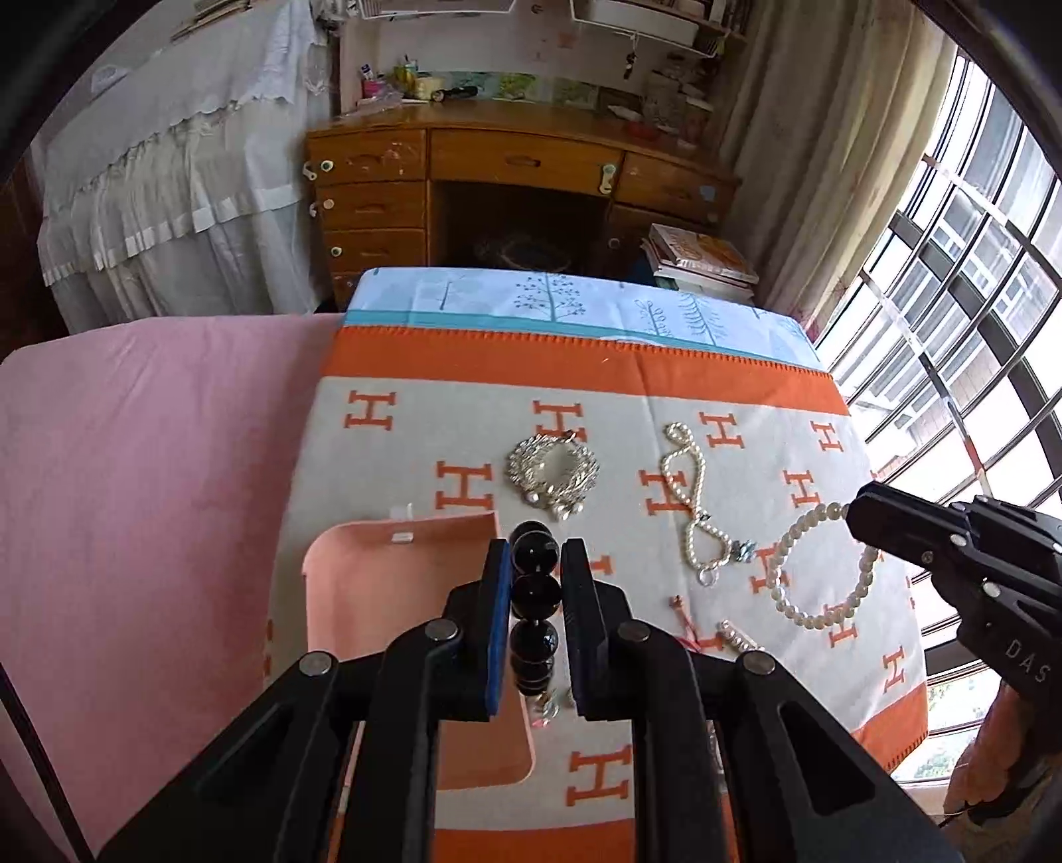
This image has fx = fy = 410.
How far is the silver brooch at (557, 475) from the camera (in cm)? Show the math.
True size ≈ 7.3 cm
Edge pixels: (525, 439), (582, 503)
Size in pixels = √((582 - 525)² + (503 - 439)²) = 86 px
Distance = focal length × true size / size in pixels = 410 × 7.3 / 86 = 34.8 cm
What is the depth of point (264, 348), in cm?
53.4
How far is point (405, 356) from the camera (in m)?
0.391
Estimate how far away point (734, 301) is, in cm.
85.3
